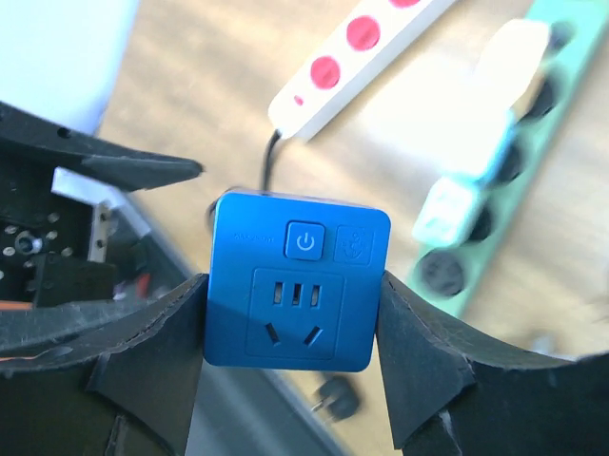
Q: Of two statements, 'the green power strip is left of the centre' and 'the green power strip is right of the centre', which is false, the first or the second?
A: The first.
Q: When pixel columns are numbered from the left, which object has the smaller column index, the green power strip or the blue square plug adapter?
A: The blue square plug adapter.
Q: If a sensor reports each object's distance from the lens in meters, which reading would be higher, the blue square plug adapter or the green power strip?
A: The green power strip.
